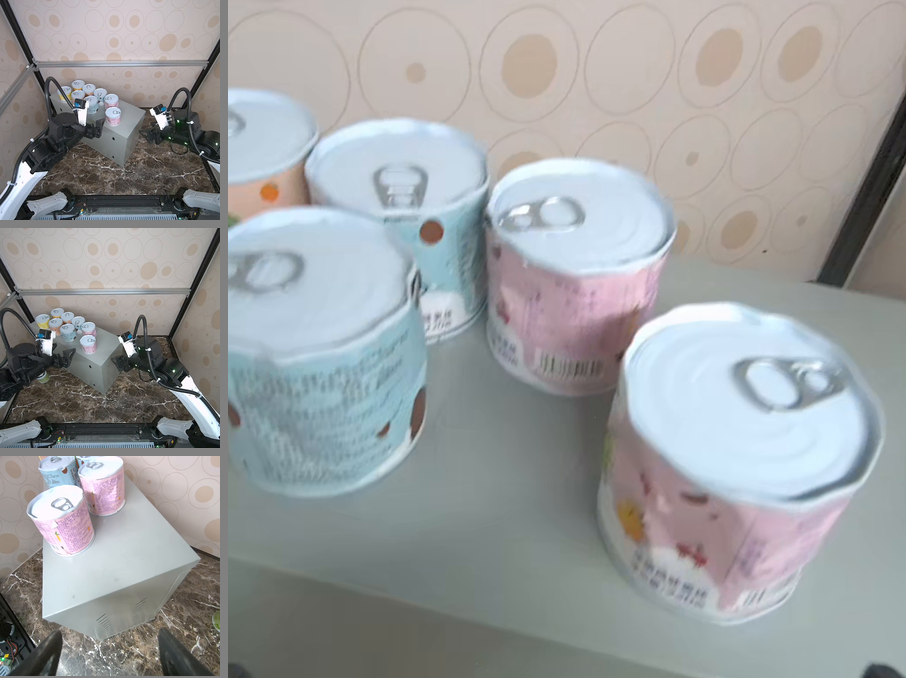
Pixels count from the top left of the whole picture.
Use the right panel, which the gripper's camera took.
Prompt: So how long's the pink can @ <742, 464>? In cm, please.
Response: 9.6 cm

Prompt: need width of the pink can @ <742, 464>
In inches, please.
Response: 2.6 in

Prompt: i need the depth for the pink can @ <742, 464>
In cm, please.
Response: 15.7 cm

